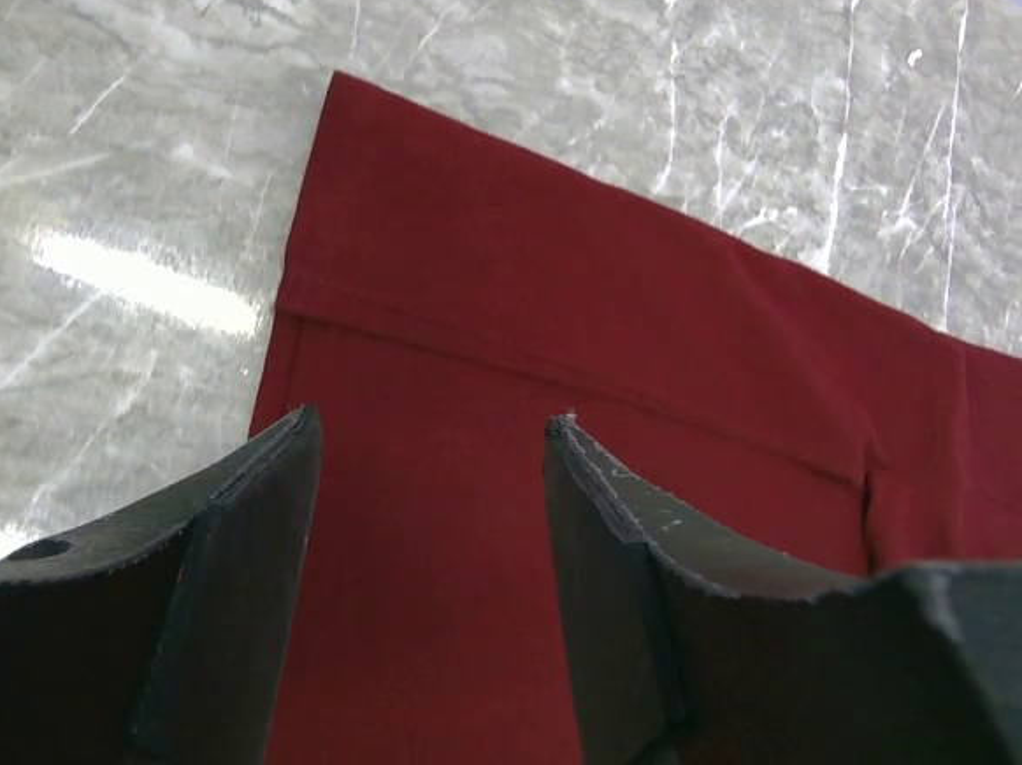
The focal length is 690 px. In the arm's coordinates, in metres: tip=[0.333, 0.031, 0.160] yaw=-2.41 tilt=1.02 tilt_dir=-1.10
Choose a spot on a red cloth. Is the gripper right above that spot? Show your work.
Red cloth: at (478, 292)
Going straight down, the gripper lands at: (307, 419)
Error right in the picture ≈ 0.074 m
Error up in the picture ≈ 0.059 m
Picture right, in the arm's axes = (cos(yaw), sin(yaw)) = (cos(-2.41), sin(-2.41)) = (-0.744, -0.668)
Picture up, in the arm's axes = (-sin(yaw), cos(yaw)) = (0.668, -0.744)
Move = error right · picture right + error up · picture up = 0.074 · (-0.744, -0.668) + 0.059 · (0.668, -0.744) = (-0.016, -0.093) m
Goal = tip + move = (0.333, 0.031) + (-0.016, -0.093) = (0.317, -0.062) m
Distance to move = √((-0.016)² + (-0.093)²) = 0.094 m
Lined up (within 0.02 m)? 0.094 ≥ 0.02, so no
